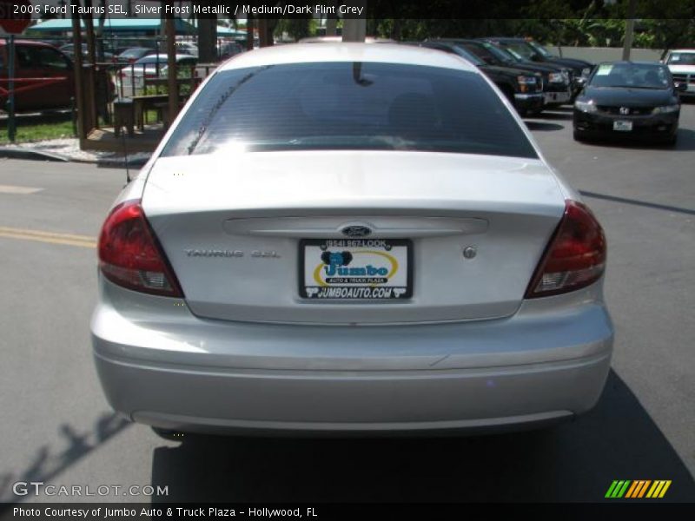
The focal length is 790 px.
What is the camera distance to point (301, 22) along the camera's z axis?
3534 cm

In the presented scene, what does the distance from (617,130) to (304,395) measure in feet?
41.2

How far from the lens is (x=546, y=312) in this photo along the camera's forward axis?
2.81m

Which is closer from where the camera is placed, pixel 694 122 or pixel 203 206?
pixel 203 206

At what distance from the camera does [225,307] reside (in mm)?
2746

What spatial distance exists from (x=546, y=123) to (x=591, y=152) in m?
4.35

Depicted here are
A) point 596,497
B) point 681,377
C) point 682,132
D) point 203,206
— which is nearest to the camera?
point 203,206

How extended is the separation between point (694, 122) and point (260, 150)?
1784 cm

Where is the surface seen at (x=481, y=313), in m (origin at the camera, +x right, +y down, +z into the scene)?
(0.47, 0.19, 2.76)

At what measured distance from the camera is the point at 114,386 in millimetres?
2791

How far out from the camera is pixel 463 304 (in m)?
2.74

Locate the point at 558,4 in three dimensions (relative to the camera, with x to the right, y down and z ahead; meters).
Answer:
(11.38, -13.82, 42.88)

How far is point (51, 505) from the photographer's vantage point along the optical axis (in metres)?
3.13

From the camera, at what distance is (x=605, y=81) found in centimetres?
1514

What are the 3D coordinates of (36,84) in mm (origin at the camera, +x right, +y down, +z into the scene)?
(-6733, -3814, 17203)

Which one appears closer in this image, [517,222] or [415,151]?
[517,222]

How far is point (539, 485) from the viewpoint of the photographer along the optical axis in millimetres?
3289

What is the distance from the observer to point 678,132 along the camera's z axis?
16.5m

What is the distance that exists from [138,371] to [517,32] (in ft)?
135

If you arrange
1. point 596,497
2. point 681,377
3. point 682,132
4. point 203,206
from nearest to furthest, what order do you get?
point 203,206 → point 596,497 → point 681,377 → point 682,132

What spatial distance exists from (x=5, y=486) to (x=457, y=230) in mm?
2126

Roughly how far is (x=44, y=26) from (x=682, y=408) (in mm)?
64010

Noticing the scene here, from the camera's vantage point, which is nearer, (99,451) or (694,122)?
(99,451)
